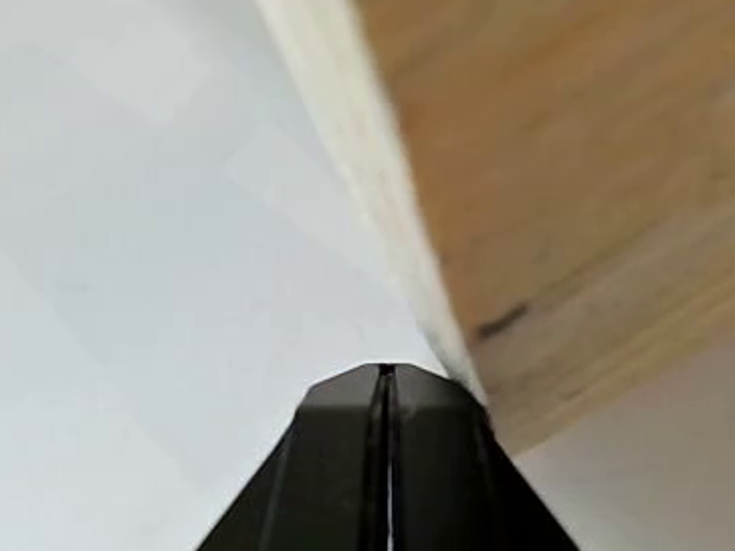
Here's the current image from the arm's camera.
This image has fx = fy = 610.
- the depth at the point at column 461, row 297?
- 6.6 centimeters
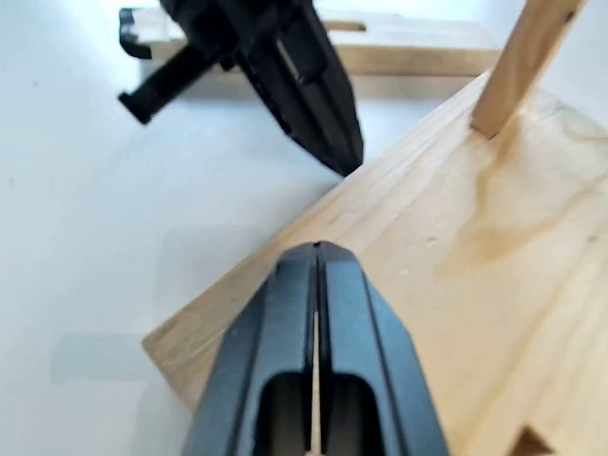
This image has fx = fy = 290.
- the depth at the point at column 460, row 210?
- 13.1 centimeters
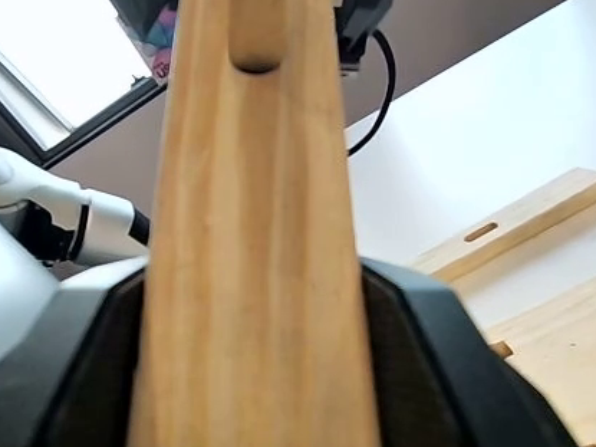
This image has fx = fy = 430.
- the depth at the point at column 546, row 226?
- 42.1 centimeters
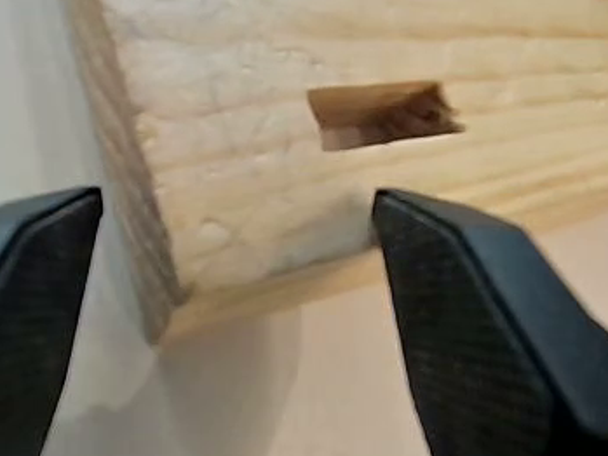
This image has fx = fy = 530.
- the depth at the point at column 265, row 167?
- 9.9 centimeters
